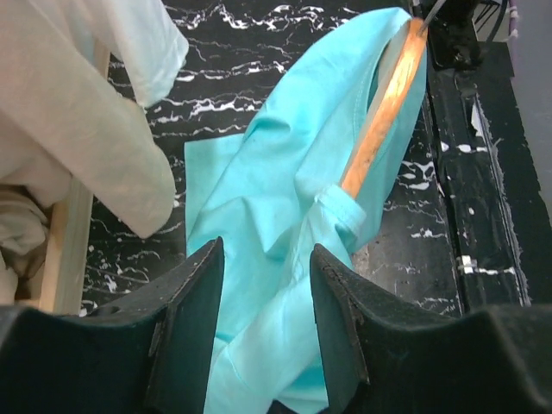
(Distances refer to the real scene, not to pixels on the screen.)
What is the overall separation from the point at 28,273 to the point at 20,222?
0.076 m

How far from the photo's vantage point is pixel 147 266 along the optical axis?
41.3 cm

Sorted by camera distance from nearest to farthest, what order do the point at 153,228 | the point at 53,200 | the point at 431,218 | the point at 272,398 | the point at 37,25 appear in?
the point at 37,25, the point at 272,398, the point at 153,228, the point at 53,200, the point at 431,218

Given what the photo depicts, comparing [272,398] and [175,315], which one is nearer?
[175,315]

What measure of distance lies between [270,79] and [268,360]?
40.4 cm

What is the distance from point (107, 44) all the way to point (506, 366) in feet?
1.021

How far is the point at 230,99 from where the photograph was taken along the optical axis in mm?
484

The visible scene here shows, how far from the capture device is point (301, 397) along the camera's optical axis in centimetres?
32.3

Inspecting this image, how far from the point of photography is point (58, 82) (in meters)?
0.179

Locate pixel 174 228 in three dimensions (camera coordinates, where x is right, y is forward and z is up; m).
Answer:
(-0.120, 0.427, -0.024)

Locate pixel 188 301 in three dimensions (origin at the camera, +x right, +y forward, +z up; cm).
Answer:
(-2.1, 8.9, -2.4)

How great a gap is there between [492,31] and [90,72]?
0.571 metres

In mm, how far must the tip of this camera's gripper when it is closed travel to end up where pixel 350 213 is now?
67

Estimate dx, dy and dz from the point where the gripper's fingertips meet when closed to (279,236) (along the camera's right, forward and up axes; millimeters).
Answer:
(13, 214, -11)

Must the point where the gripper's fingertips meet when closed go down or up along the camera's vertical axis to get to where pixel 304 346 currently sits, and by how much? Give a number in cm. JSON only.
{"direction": "down", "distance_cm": 6.2}

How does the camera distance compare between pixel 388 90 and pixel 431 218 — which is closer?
pixel 388 90

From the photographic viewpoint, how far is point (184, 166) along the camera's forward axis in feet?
1.486

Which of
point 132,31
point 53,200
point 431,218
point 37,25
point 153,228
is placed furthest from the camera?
point 431,218

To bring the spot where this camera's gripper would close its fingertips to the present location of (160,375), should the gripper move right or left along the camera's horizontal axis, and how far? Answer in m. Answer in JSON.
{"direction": "left", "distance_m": 0.020}

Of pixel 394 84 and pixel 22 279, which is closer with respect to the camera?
pixel 394 84

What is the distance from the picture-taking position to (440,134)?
1.530ft

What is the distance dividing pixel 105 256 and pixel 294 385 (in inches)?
10.62

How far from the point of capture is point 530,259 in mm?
407

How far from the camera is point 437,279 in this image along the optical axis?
0.403 metres

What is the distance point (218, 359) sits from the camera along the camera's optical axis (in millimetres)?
225

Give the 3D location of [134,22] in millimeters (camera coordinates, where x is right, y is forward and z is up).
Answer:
(-101, 251, 140)

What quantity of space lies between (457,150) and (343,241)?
351mm
